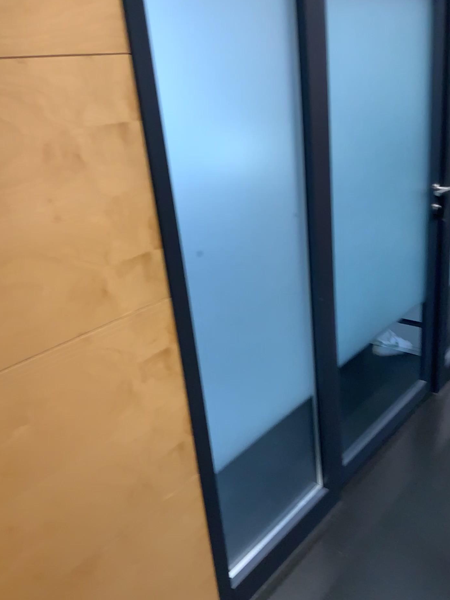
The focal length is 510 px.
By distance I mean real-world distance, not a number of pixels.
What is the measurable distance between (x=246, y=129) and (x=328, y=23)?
469 millimetres

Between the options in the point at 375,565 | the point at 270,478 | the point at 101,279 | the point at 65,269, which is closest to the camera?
the point at 65,269

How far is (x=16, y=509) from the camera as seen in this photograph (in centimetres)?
97

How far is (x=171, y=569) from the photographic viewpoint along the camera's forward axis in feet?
4.36

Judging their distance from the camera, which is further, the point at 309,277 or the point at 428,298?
the point at 428,298

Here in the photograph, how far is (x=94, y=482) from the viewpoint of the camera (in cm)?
110

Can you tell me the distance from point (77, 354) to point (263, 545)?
1.07 meters

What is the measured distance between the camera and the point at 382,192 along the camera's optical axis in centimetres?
189

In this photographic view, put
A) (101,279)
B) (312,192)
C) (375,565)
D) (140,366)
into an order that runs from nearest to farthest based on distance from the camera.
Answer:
1. (101,279)
2. (140,366)
3. (312,192)
4. (375,565)

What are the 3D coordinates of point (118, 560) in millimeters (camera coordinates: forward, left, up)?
(1187, 245, -598)

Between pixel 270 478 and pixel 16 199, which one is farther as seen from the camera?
pixel 270 478

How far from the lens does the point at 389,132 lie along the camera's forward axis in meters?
1.85

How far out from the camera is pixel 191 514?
1.35 metres

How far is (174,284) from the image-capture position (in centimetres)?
115

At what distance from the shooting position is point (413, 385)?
254 centimetres

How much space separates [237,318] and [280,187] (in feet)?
1.25

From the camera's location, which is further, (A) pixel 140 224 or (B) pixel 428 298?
(B) pixel 428 298

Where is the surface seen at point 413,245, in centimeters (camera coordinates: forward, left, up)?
(217, -80, 23)

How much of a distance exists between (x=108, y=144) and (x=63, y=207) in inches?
6.1

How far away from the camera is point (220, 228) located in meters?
1.27

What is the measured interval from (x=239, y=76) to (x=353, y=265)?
83cm

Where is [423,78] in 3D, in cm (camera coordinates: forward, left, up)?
(197, -76, 85)

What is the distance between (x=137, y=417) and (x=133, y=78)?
713mm
